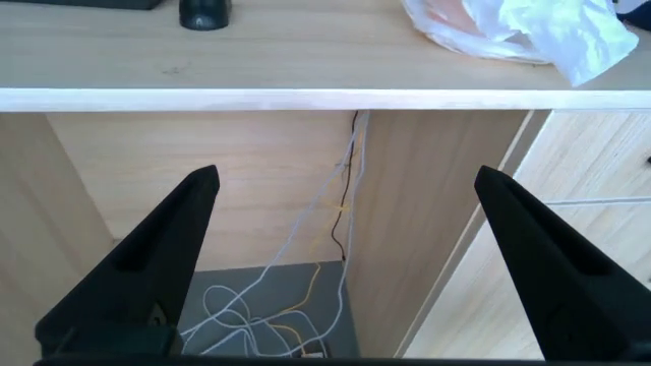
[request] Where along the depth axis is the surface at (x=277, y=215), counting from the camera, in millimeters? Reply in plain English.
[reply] The estimated depth of the surface at (x=277, y=215) from the camera is 1064mm.
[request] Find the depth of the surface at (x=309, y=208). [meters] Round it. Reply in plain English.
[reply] In this image, the depth of the surface at (x=309, y=208) is roughly 1.07m.
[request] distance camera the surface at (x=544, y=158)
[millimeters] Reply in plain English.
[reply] The depth of the surface at (x=544, y=158) is 351mm.
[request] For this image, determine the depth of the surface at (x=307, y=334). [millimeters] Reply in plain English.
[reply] In this image, the depth of the surface at (x=307, y=334) is roughly 1072mm.
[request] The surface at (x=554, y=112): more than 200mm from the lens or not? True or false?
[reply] True.
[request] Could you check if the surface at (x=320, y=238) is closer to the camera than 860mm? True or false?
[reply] False.
